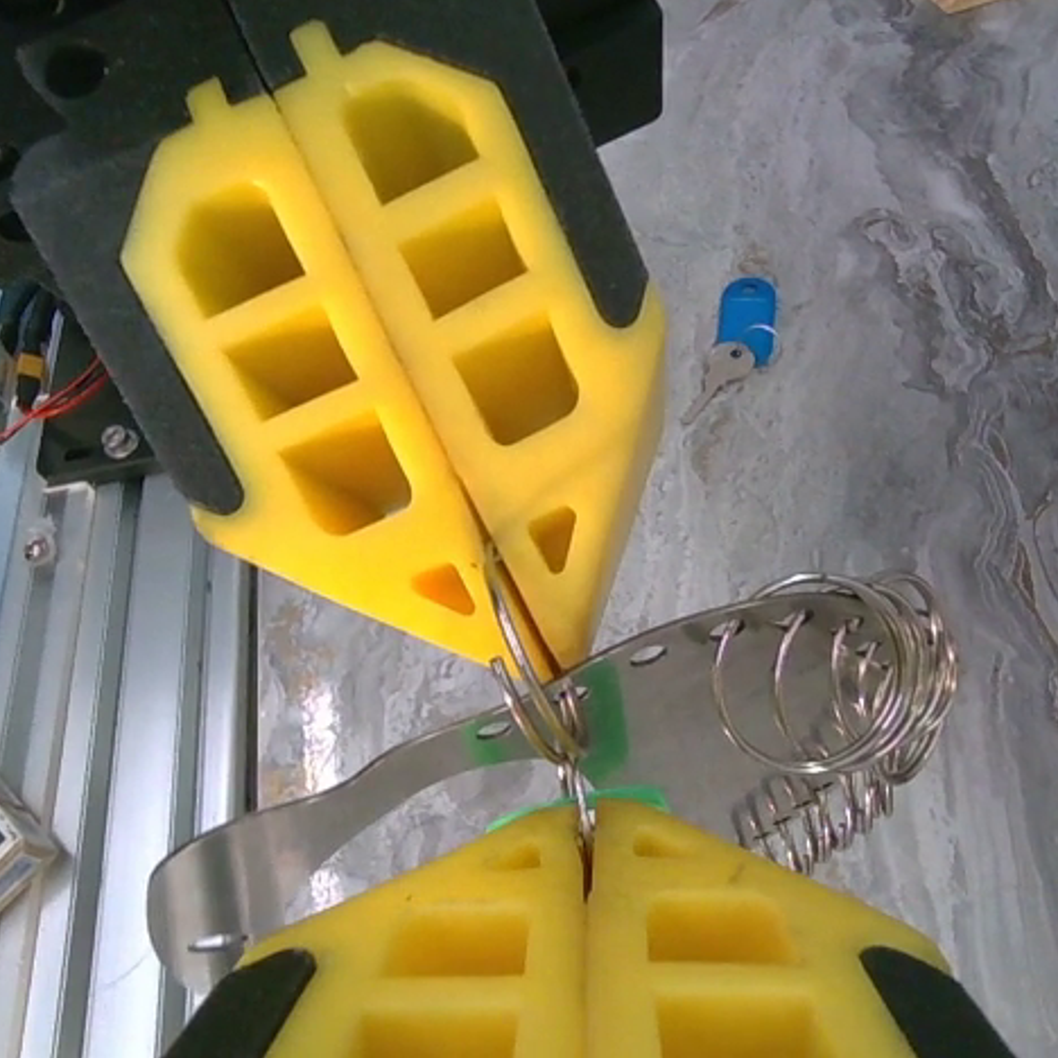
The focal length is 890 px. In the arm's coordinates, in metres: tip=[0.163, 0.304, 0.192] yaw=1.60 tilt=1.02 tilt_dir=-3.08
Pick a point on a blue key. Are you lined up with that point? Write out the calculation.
Blue key: at (747, 322)
Where the gripper would land if it went straight down: (626, 999)
Gap right in the image ≈ 0.059 m
Gap up in the image ≈ 0.238 m
Image right, in the arm's axes = (cos(yaw), sin(yaw)) = (cos(1.60), sin(1.60)) = (-0.029, 1.000)
Image up, in the arm's axes = (-sin(yaw), cos(yaw)) = (-1.000, -0.029)
Move = gap right * image right + gap up * image up = 0.059 * (-0.029, 1.000) + 0.238 * (-1.000, -0.029) = (-0.240, 0.052) m
New position = tip + move = (0.163, 0.304) + (-0.240, 0.052) = (-0.077, 0.356) m
Distance to move = sqrt((-0.240)^2 + 0.052^2) = 0.246 m
Lined up (within 0.02 m)? 0.246 >= 0.02, so no
